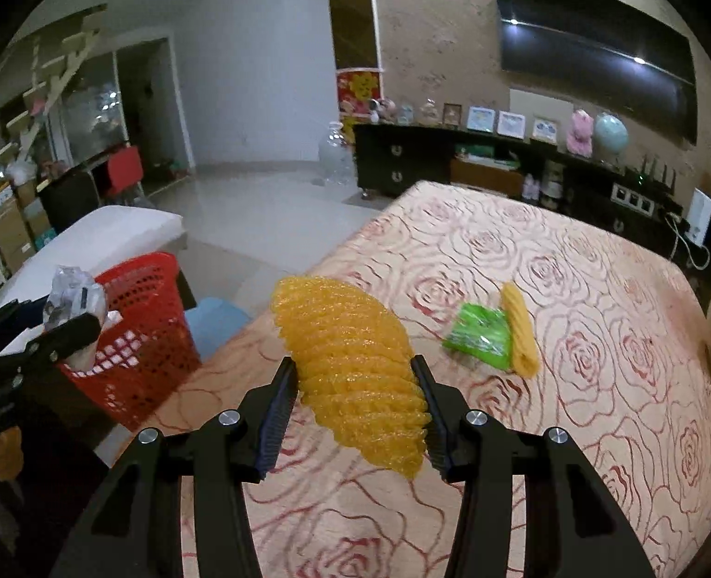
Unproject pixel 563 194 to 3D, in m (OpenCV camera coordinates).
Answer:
(0.992, -0.456, 1.041)

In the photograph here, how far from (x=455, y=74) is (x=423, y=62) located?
20.6cm

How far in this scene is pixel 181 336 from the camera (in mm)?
266

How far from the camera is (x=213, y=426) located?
0.233 feet

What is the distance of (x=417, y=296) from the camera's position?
0.286 m

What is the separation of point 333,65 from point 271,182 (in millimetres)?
1032

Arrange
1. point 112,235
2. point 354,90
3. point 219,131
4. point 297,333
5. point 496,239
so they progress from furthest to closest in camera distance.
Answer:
point 219,131 > point 354,90 > point 112,235 > point 496,239 > point 297,333

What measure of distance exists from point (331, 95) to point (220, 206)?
3.690ft

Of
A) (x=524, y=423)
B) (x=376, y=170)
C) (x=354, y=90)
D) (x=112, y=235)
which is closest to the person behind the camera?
(x=524, y=423)

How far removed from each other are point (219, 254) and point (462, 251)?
1219mm

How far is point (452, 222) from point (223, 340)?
15.60 inches

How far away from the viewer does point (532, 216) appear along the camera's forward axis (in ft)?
1.424

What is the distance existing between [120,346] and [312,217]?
1347 millimetres

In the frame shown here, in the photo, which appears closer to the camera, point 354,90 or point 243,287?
point 243,287

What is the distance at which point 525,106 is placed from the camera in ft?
3.588

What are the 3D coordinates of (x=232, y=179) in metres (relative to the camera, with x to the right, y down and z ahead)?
(-1.157, -1.040, 2.380)

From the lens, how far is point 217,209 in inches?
70.01

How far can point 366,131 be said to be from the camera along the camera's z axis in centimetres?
128.2

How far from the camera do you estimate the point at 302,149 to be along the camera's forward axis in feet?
6.938

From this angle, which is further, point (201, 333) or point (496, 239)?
point (201, 333)

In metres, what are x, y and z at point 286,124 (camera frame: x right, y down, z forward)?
(-0.571, -1.366, 2.042)

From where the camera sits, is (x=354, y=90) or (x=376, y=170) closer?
(x=376, y=170)

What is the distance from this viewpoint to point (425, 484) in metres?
0.144
